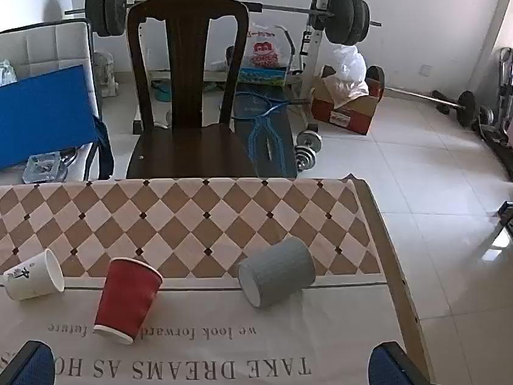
Let me know the length of the red cup at [131, 285]. Reply in plain English. -> That's around 0.119 m.
Test: the red cup at [131, 285] width greater than 0.12 m? -> no
distance from camera to the grey cup at [283, 269]? Reply in plain English. -> 0.549 m.
